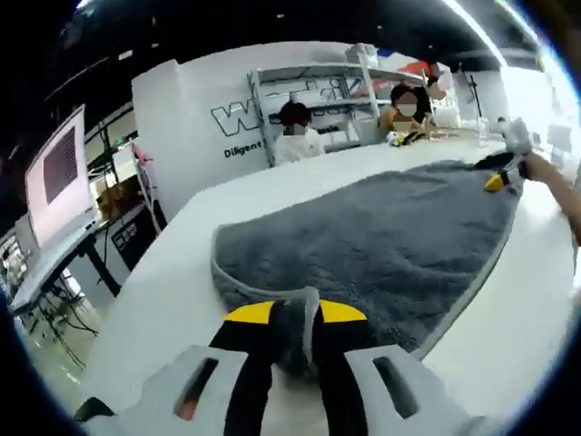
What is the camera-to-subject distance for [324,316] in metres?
0.089

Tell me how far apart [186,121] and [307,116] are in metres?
1.849

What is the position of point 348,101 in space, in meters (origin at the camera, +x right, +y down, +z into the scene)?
(0.729, -1.571, 2.167)

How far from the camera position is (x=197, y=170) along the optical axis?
231.8 centimetres

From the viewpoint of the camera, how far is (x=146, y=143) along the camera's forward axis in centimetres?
186.0

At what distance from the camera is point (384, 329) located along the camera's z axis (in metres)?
0.109

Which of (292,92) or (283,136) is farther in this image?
(292,92)

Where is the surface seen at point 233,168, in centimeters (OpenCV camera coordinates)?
(-83.9, -69.7, 254.0)

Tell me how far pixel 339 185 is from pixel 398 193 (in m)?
0.169

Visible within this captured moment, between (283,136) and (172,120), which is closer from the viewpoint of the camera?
(283,136)

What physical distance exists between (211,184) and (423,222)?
2643mm

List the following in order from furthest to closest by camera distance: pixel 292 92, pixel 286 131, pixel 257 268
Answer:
pixel 292 92 > pixel 286 131 > pixel 257 268

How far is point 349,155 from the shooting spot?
0.857 meters

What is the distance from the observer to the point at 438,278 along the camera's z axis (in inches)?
5.01

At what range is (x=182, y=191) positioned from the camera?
7.447 ft

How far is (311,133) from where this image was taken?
1462mm

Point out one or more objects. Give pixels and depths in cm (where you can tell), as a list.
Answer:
- towel (381, 245): 19.4 cm
- monitor (59, 173)

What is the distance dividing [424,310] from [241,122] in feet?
9.159
